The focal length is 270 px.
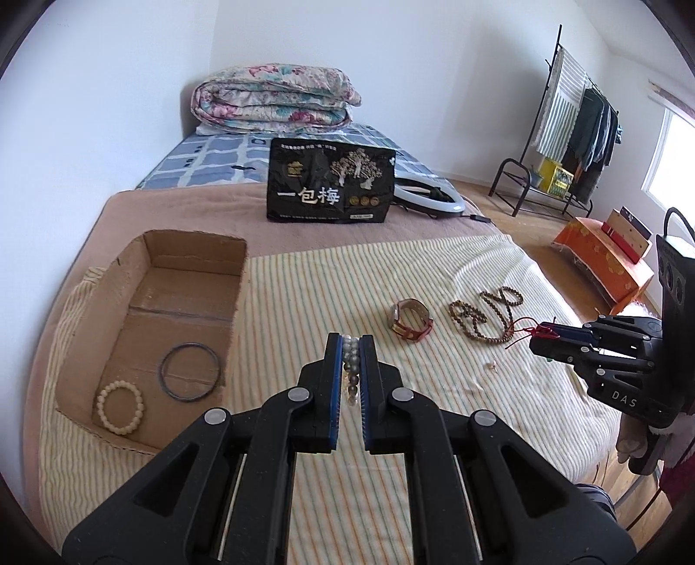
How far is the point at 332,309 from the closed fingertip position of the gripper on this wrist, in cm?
21.0

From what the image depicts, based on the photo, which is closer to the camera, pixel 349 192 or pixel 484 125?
pixel 349 192

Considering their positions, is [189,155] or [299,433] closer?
[299,433]

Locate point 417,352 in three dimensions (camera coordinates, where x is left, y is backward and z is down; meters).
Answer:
(-0.085, -0.312, 0.096)

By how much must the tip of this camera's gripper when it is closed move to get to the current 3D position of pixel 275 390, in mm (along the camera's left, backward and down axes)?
(73, -114, 83)

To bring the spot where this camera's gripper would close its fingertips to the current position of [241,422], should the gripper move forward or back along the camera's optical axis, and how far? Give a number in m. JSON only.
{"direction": "back", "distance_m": 0.066}

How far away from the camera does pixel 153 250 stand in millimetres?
302

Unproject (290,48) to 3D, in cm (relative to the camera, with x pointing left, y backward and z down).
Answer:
(32.7, -109.5, -128.2)

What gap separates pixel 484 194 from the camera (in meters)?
1.935

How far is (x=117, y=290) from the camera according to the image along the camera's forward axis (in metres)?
0.236

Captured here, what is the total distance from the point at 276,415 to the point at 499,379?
33.6cm

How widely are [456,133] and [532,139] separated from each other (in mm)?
618

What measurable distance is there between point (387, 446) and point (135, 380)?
27.7 centimetres

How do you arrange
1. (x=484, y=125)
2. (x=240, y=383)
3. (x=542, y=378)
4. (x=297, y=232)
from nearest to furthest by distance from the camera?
(x=240, y=383) → (x=542, y=378) → (x=297, y=232) → (x=484, y=125)

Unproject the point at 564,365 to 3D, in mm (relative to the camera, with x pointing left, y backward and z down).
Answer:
(-363, -322, 153)

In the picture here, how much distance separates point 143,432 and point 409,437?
0.842 ft

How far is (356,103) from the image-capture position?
1.039 meters

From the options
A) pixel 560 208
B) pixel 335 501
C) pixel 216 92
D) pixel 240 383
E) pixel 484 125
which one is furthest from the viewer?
pixel 560 208

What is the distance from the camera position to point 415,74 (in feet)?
4.493

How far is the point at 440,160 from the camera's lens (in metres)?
1.884

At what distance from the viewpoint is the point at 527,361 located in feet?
1.061

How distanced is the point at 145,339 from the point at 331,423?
287 millimetres

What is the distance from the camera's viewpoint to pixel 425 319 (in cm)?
34.7

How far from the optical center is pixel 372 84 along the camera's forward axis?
1.373 metres

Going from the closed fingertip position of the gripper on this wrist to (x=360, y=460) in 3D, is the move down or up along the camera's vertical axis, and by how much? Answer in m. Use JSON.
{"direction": "down", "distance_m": 0.140}

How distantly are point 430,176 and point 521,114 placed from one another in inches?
69.93

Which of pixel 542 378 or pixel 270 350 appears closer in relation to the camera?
pixel 270 350
